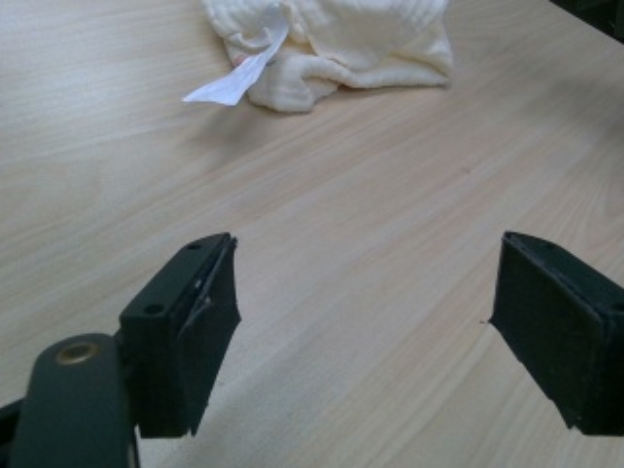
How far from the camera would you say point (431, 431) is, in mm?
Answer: 154
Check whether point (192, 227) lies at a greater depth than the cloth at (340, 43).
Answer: no
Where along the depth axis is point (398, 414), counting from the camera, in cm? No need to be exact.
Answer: 16
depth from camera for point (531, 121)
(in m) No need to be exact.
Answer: 0.31
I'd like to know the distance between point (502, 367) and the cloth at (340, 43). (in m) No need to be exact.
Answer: 0.21
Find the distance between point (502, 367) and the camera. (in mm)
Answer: 176
